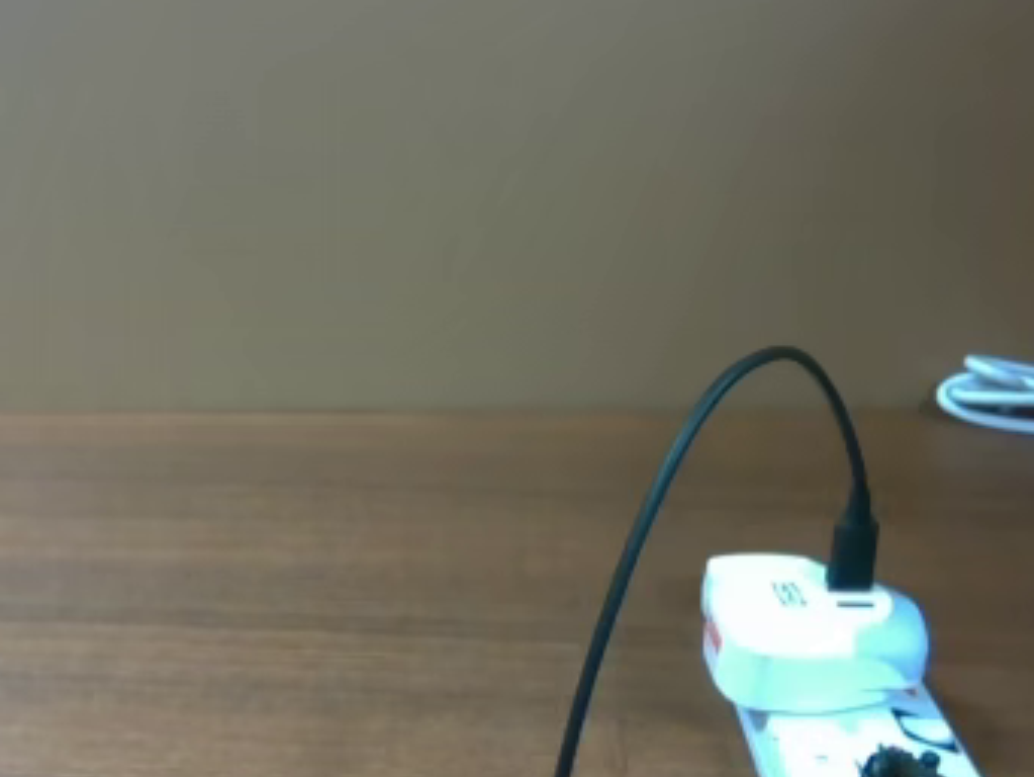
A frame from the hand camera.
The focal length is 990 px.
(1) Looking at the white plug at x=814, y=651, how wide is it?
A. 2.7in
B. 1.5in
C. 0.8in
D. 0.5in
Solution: A
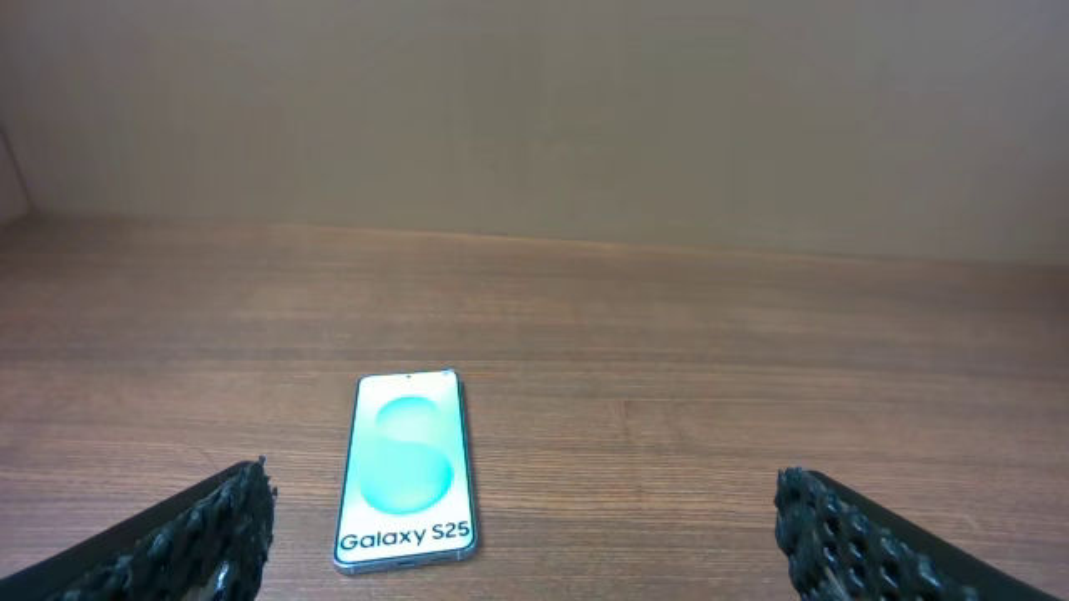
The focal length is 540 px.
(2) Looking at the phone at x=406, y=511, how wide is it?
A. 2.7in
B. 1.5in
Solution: A
